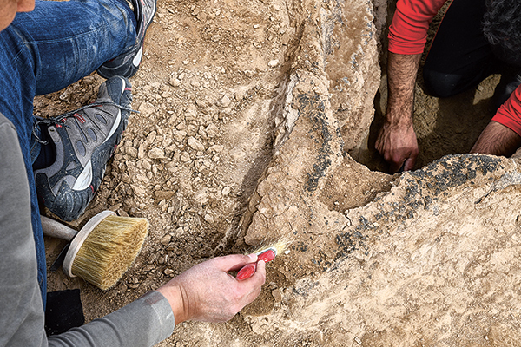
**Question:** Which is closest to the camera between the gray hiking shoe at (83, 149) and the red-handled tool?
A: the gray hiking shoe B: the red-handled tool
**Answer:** B: the red-handled tool

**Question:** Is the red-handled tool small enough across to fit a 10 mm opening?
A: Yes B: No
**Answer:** B: No

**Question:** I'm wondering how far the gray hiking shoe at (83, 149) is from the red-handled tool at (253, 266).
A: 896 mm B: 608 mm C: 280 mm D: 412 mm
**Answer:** D: 412 mm

